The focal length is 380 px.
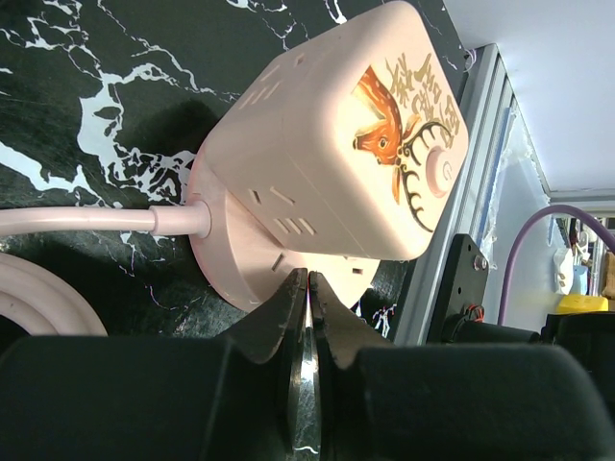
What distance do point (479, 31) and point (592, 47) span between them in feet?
0.342

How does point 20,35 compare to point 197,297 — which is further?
point 197,297

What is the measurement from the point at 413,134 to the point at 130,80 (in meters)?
0.102

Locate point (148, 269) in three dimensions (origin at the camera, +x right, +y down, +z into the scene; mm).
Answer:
(-60, 13, 140)

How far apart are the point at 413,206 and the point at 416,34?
4.8 cm

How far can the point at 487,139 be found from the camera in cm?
37.6

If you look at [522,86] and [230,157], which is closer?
[230,157]

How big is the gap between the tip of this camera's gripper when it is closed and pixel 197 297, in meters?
0.045

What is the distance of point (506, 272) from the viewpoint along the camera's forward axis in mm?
408

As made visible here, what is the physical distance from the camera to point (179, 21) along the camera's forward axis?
0.479 ft

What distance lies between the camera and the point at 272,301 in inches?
4.28

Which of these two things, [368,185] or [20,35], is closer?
[368,185]

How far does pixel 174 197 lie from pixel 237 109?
49 millimetres

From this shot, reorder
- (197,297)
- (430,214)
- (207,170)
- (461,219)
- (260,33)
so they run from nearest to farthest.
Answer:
1. (430,214)
2. (207,170)
3. (197,297)
4. (260,33)
5. (461,219)

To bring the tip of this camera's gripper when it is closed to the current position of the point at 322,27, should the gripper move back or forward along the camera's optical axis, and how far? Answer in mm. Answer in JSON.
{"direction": "forward", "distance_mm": 55}

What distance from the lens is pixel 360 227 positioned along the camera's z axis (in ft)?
0.331

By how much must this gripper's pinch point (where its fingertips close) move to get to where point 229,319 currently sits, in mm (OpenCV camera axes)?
(-33, 18, 16)

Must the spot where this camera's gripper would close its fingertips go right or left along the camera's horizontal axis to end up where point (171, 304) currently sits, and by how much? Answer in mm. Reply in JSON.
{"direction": "left", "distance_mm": 52}

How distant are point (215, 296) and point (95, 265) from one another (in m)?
0.050

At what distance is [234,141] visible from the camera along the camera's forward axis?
0.108 metres

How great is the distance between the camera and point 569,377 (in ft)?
0.105

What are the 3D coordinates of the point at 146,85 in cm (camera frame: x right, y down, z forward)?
(-6.0, -5.5, 13.8)

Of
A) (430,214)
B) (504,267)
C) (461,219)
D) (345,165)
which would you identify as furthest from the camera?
(504,267)

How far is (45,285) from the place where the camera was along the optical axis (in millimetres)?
111

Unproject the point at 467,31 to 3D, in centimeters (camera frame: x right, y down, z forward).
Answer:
(16.3, -20.8, 38.0)

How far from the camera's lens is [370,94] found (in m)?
0.091

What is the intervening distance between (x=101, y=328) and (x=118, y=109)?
76 millimetres
